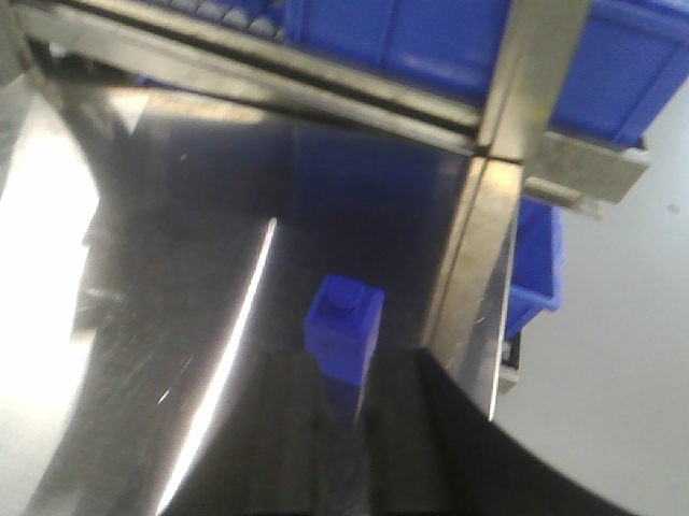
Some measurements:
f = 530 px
Depth estimate for the point at 264,79, please. Tell me briefly.
Roughly 63.3 cm from the viewpoint.
I need to know if the point at 421,319 is closer than 96 cm to the camera.
Yes
How far does the camera sit from the point at 272,158? Tell me briefly.
57.7 cm from the camera.
Is the point at 587,43 out past 130 cm from the camera?
No
The point at 616,413 is further than the point at 184,343 by how much? Answer in a sentence.
It's 83.7 cm farther away.
For this image, determine the depth of the point at 404,251. Tell me briefly.
Depth: 49.7 cm.
